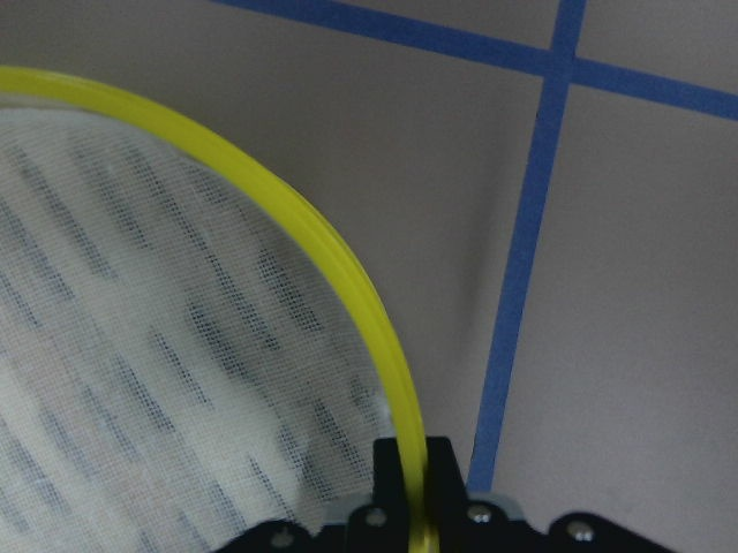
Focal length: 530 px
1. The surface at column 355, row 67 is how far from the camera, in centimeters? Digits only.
18.7
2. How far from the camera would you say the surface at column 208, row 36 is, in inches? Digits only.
7.1
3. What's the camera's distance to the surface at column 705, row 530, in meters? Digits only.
0.213
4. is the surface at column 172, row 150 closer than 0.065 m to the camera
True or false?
False.
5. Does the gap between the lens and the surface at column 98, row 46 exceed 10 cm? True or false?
True.
